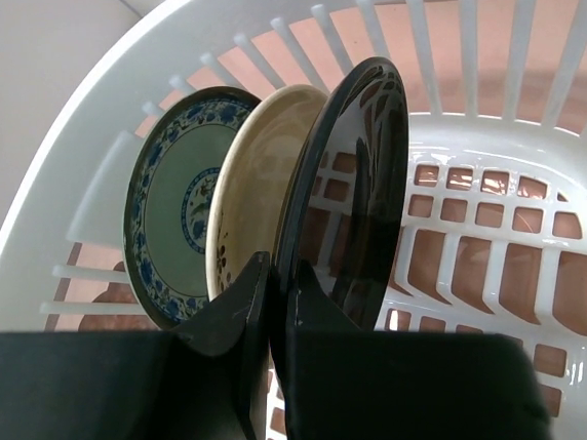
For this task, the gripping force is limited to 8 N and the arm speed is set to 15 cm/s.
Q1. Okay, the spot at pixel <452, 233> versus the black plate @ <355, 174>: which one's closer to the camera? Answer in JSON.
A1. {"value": "black plate @ <355, 174>"}

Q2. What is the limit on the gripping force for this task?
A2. 8 N

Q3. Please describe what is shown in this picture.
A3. The picture shows a black gripper at a dark, translucent plate that stands beside a cream plate and a pale green plate with a blue patterned rim in a white plastic rack.

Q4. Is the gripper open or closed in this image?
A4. The gripper is closed, with its fingertips brought together.

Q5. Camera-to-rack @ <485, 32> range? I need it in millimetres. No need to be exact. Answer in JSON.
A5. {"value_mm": 178}

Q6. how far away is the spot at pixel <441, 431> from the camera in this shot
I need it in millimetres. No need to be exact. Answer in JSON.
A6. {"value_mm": 29}

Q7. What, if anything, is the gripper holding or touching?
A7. The gripper is touching the edge of a dark, see-through plate between its fingers.

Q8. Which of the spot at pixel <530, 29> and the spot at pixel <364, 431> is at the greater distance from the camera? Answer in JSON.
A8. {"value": "spot at pixel <530, 29>"}

